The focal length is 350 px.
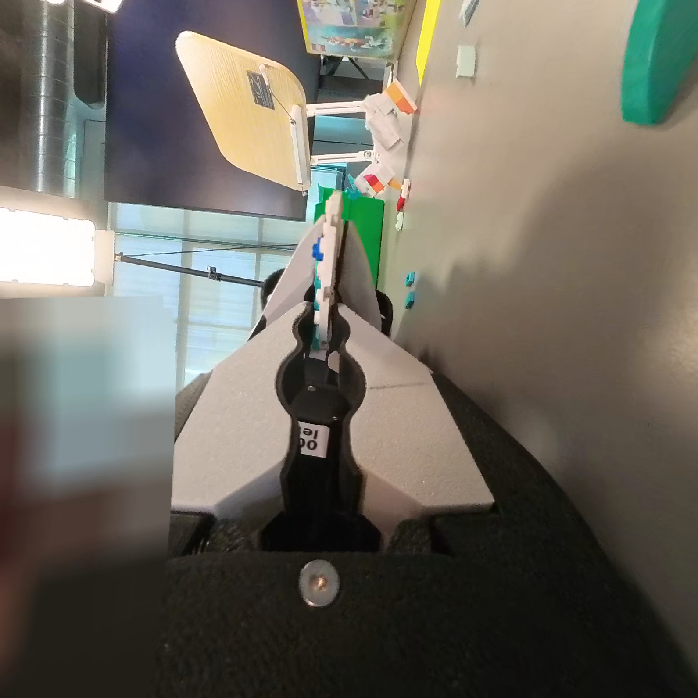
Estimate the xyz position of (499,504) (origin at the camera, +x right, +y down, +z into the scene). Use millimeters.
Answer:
(27, 28, 68)

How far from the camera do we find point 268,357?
3.99 inches

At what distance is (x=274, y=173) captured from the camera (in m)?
0.829

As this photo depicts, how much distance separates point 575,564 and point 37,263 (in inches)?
54.28

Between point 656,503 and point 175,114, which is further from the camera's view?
point 175,114

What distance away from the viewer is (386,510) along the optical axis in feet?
0.234

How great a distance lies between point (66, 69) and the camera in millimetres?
2210

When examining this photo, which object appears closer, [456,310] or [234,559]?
[234,559]

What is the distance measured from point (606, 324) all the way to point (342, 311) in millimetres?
74

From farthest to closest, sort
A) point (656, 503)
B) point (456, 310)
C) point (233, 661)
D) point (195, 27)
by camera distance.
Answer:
point (195, 27) → point (456, 310) → point (656, 503) → point (233, 661)

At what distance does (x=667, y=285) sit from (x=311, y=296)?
12.7cm

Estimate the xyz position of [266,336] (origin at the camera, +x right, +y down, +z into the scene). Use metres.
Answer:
(-0.026, -0.004, 0.110)

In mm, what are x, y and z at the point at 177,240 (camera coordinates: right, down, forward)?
(-1575, -998, 3061)

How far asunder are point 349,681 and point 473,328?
0.127 metres

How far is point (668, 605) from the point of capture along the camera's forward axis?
0.061 metres

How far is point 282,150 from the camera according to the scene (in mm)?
729

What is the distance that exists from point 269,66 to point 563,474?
674 millimetres

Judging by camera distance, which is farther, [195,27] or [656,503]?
[195,27]

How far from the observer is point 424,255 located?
245 millimetres

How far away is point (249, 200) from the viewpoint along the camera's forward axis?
5.312 feet

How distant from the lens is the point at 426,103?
0.952ft

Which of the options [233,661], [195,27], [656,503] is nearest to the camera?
[233,661]

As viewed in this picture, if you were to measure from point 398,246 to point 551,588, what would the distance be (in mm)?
334
